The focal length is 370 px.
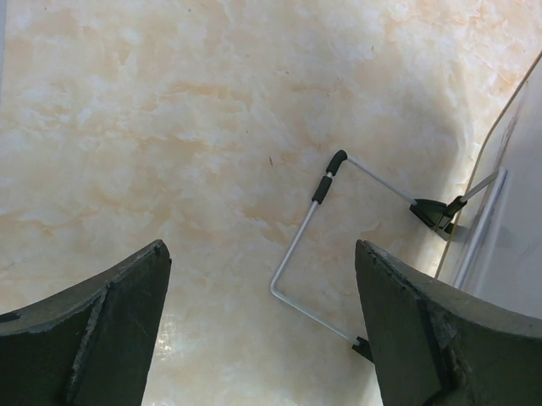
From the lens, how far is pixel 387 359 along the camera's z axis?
4.37 inches

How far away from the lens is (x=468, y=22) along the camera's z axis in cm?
47.8

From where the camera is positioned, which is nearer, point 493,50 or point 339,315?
point 339,315

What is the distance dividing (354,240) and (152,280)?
0.27 metres

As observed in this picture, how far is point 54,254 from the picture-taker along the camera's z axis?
0.26 meters

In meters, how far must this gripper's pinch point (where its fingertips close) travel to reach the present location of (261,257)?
0.17

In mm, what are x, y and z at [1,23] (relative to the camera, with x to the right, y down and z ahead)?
(-200, -133, 263)

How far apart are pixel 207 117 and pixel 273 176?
78 mm

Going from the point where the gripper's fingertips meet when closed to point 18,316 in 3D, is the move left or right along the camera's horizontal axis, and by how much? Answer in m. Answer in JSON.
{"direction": "left", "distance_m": 0.049}

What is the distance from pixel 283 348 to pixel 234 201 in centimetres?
13.3

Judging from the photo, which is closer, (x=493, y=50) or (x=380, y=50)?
(x=380, y=50)

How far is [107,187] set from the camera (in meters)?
0.28

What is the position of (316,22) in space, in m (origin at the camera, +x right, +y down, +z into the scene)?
(0.047, -0.188, 0.379)

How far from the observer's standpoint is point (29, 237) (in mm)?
250

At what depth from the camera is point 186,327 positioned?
28.5cm

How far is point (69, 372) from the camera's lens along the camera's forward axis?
72 millimetres

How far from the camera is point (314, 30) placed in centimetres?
37.7

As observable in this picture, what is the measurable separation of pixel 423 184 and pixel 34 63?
38.1 centimetres

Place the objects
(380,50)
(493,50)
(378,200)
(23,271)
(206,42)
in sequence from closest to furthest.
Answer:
1. (23,271)
2. (206,42)
3. (378,200)
4. (380,50)
5. (493,50)

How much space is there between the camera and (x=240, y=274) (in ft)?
1.01

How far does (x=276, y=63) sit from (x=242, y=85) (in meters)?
0.04

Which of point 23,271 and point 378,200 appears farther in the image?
point 378,200

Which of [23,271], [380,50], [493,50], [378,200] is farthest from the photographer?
[493,50]

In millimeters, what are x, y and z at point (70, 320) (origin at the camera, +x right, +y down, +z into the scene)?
(-41, 24, 73)

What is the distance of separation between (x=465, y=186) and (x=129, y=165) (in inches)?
14.49

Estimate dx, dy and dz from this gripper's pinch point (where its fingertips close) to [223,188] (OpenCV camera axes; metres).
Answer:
(-0.037, -0.032, 0.164)

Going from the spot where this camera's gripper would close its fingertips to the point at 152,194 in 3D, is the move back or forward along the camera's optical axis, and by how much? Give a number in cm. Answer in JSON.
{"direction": "forward", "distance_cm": 13.9}
